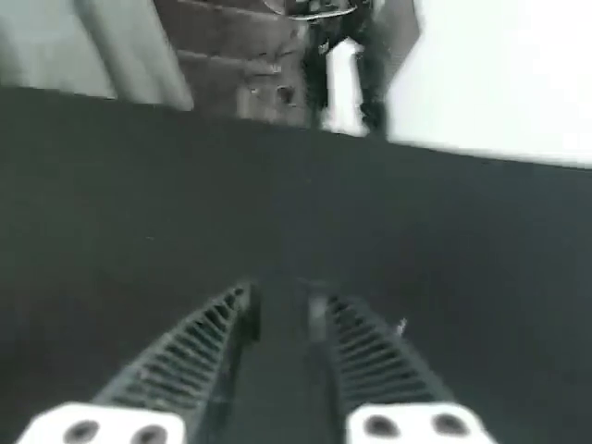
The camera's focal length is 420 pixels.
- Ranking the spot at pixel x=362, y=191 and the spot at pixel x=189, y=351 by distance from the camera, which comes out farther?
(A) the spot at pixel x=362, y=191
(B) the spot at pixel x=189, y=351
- A
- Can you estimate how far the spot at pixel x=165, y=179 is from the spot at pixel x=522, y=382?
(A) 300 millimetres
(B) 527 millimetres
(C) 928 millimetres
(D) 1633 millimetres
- A
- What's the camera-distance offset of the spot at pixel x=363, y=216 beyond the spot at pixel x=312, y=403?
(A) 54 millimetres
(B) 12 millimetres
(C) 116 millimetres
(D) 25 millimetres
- A
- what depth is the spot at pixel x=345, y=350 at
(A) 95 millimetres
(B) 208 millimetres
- A
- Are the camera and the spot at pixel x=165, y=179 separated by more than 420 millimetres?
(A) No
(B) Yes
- A
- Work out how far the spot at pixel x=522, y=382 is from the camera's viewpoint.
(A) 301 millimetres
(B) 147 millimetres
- A
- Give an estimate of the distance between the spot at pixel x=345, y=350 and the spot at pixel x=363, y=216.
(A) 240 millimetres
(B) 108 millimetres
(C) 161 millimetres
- A
